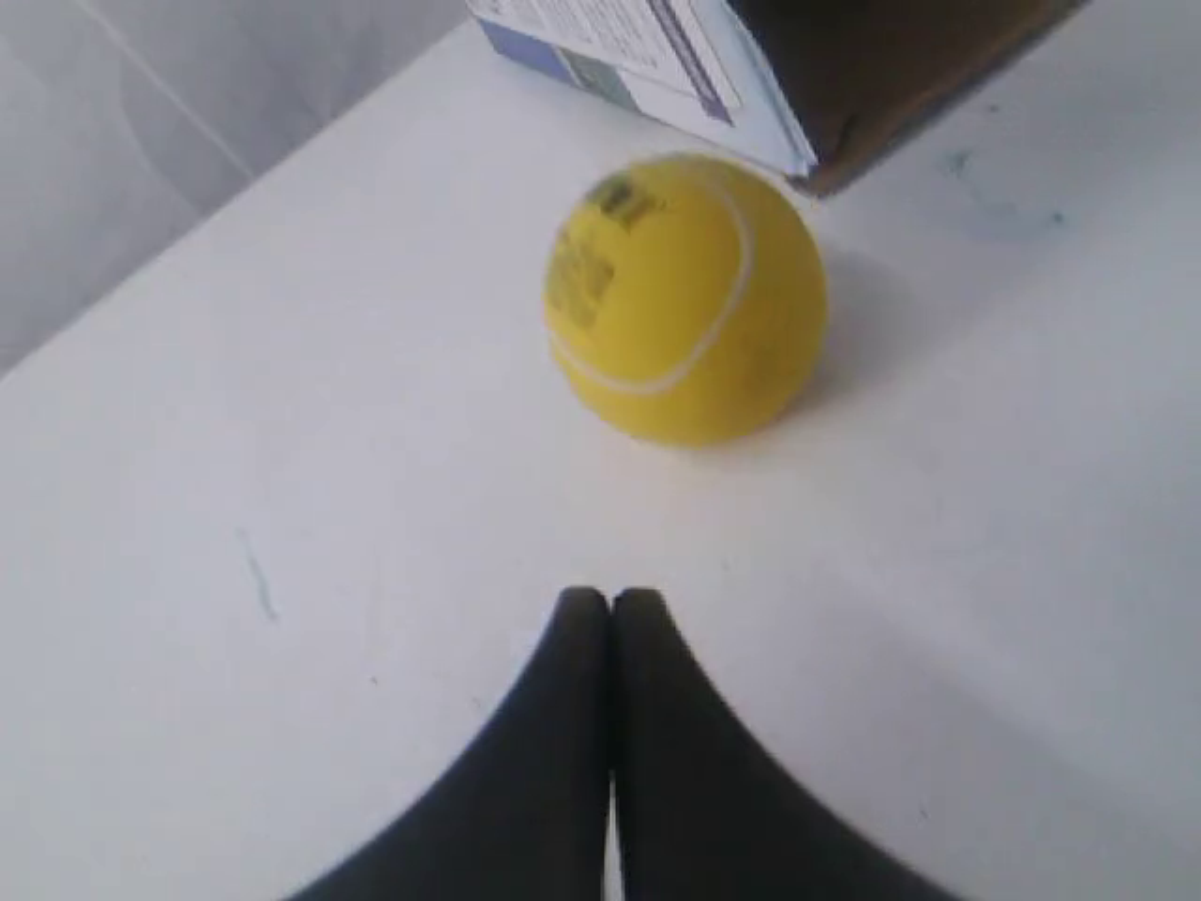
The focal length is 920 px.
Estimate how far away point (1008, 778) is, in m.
0.138
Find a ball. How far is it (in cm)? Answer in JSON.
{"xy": [685, 282], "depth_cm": 17.2}
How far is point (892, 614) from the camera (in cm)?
16.3
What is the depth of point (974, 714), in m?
0.146
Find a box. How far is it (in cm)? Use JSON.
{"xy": [802, 85], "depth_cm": 23.1}
